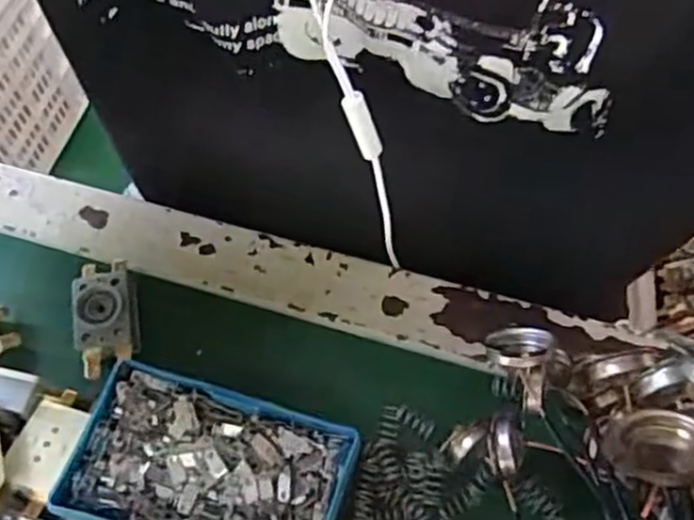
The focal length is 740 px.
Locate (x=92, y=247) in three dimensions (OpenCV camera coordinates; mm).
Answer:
(-133, -6, 384)

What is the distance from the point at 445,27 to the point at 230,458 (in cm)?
20.2

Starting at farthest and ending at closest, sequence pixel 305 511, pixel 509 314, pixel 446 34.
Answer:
pixel 509 314 → pixel 305 511 → pixel 446 34

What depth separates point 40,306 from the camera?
371 mm

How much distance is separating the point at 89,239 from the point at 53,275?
26mm

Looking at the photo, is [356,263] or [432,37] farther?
[356,263]

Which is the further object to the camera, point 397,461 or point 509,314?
point 509,314

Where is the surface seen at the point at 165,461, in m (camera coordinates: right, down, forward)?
(-0.080, 0.088, 0.324)

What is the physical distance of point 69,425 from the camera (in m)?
0.324

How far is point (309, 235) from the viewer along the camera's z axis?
15.54 inches

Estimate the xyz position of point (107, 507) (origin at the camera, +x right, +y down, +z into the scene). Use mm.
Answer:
(-102, 105, 315)

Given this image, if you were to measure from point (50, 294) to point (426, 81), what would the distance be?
219 mm

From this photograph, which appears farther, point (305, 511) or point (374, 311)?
point (374, 311)

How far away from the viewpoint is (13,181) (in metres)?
0.405

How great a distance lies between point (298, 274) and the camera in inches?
14.74

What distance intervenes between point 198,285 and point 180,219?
4.0 cm

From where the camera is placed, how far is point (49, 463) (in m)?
0.314

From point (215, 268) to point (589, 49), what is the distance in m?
0.214

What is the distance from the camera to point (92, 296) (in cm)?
35.2

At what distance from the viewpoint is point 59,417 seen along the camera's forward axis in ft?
1.071

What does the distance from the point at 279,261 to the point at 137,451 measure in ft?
0.375

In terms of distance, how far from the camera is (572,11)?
232 millimetres

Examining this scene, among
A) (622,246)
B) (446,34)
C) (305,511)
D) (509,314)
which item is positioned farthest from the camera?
(622,246)
